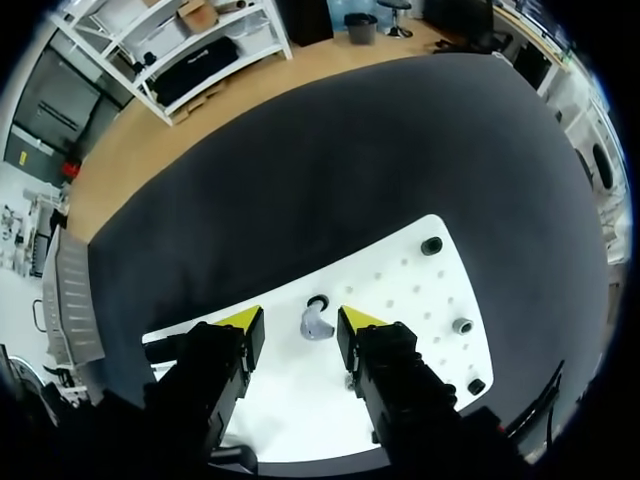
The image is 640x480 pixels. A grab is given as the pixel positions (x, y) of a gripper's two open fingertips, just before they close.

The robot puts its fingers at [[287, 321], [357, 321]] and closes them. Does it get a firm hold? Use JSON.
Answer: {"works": true}

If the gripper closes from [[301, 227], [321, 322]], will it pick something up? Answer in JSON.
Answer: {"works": false, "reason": "finger_hits_object"}

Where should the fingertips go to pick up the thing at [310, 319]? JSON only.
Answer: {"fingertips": [[291, 314], [352, 312]]}

